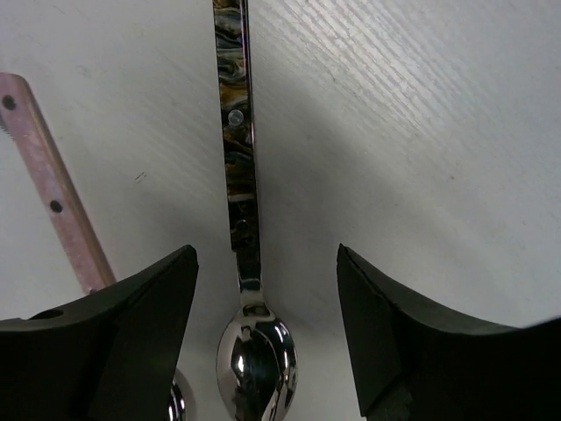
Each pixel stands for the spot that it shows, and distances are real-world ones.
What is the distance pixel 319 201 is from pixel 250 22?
0.259 feet

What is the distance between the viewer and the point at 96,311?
0.08 meters

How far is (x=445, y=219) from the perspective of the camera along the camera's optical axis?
157 mm

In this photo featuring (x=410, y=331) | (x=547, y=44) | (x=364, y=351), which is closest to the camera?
(x=410, y=331)

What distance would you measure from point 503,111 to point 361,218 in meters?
0.07

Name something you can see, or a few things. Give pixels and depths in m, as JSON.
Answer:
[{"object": "dark marbled handle", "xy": [236, 132], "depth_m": 0.144}]

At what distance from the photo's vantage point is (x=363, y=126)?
5.71 inches

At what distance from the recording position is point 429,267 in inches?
6.52

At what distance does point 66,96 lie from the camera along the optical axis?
147 millimetres

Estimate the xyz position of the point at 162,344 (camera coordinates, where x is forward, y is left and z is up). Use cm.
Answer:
(10.6, 3.7, -4.0)

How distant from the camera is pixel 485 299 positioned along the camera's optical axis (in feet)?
0.56

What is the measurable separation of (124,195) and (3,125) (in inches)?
2.39

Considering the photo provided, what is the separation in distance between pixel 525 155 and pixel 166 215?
0.534ft

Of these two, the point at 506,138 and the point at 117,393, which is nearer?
the point at 117,393

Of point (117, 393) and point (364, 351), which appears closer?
point (117, 393)

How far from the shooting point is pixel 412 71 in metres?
0.14

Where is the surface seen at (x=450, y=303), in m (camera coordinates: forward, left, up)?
(0.172, -0.086, -0.044)

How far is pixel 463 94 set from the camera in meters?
0.14
